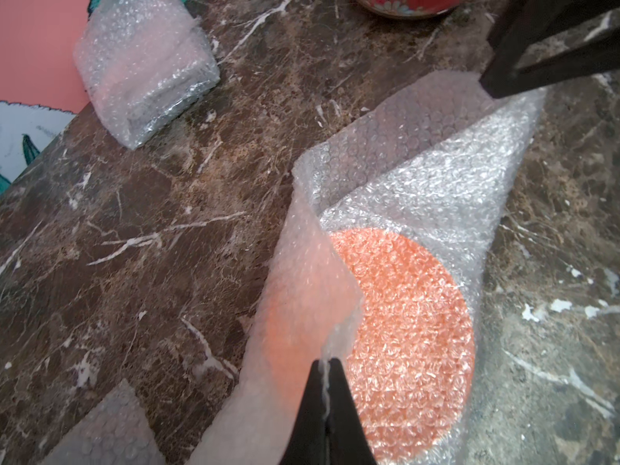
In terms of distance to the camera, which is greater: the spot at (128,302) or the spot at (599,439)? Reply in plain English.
The spot at (128,302) is further away.
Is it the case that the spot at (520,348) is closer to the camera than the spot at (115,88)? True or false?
True
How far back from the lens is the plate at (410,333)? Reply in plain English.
Its depth is about 7.1in.
